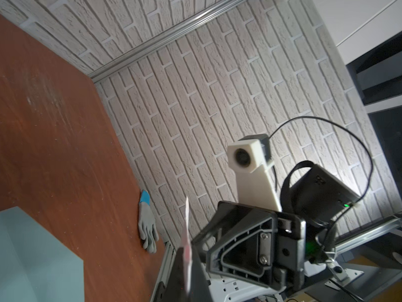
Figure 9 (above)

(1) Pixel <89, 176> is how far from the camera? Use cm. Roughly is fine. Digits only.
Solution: 40
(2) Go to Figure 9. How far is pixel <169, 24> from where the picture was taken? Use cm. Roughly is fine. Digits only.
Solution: 68
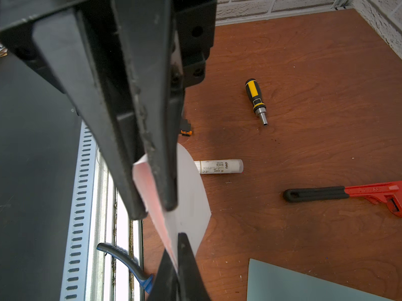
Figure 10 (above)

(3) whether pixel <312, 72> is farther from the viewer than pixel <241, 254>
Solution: Yes.
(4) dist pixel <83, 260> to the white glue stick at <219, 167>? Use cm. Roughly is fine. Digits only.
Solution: 29
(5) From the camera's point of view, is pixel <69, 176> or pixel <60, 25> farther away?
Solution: pixel <69, 176>
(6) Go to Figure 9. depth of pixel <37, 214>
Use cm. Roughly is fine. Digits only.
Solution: 24
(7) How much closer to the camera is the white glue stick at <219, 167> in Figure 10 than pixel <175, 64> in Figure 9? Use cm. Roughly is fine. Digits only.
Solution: 39
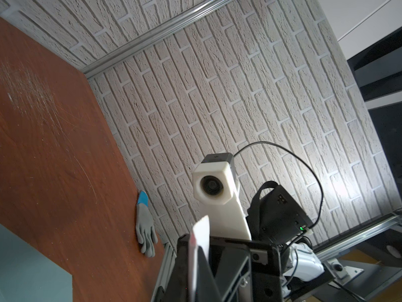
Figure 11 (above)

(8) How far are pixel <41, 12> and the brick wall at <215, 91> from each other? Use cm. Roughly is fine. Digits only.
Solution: 55
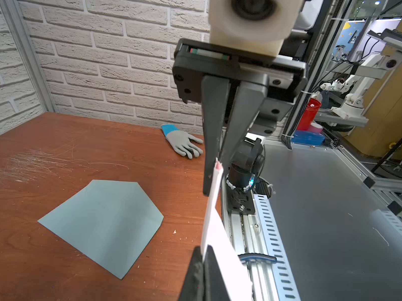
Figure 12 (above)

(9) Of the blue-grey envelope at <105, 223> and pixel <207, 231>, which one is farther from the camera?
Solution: blue-grey envelope at <105, 223>
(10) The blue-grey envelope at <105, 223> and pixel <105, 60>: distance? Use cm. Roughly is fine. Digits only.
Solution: 56
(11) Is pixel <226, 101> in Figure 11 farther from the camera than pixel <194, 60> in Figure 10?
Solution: Yes.
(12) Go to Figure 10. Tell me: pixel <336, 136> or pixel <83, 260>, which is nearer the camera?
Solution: pixel <83, 260>
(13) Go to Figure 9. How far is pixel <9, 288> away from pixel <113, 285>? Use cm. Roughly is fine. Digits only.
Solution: 19
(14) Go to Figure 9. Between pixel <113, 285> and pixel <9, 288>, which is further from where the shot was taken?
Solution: pixel <113, 285>
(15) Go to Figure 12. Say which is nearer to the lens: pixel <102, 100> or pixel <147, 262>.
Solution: pixel <147, 262>
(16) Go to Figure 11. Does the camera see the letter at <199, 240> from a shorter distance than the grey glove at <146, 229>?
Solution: Yes.
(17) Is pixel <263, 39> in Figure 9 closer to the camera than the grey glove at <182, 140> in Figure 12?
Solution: No.
